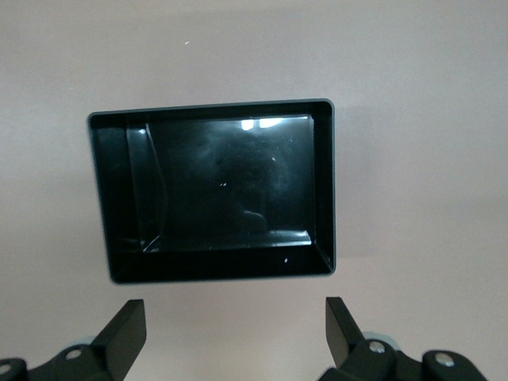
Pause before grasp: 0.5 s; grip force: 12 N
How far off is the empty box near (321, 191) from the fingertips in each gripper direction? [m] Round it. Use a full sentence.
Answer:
Relative to the gripper's fingertips, the empty box near (321, 191) is positioned 0.12 m right, 0.02 m up and 0.31 m forward.
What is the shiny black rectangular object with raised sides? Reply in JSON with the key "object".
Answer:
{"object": "tray"}
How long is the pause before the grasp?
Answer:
0.5 s
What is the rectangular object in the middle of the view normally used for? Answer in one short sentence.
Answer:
It is normally used for holding or carrying small items.
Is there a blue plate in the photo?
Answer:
No, there isn't.
